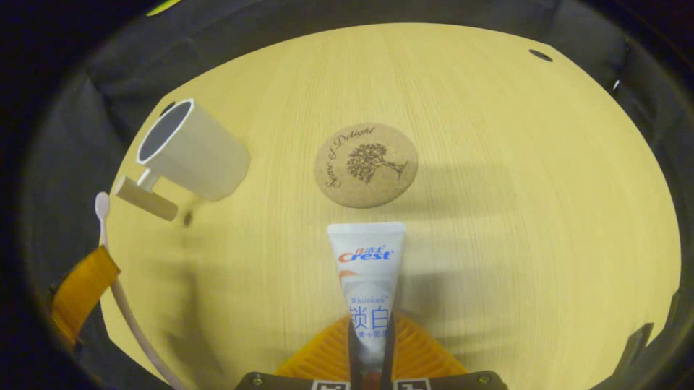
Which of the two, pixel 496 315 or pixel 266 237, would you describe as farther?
pixel 266 237

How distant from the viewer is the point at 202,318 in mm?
157

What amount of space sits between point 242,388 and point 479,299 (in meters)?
0.15

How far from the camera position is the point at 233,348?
0.14m

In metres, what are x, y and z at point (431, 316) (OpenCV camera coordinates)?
(0.056, 0.089, 0.131)

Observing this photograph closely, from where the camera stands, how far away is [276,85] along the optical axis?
292mm

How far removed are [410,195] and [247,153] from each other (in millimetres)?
159

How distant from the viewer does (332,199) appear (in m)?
0.18

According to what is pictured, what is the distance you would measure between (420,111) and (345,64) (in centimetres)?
15.4

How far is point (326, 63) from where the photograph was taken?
0.31 metres

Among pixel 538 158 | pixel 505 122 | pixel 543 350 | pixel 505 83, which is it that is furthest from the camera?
pixel 505 83

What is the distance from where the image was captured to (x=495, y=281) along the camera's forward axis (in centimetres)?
13.4

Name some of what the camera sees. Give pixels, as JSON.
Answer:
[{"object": "coaster", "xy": [366, 165]}]

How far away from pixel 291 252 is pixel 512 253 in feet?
0.55

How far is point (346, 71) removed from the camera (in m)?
0.28

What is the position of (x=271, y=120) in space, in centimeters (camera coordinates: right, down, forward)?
(-8.4, -9.9, 25.0)

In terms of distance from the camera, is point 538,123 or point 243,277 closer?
point 243,277

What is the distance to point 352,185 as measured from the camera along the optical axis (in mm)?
185
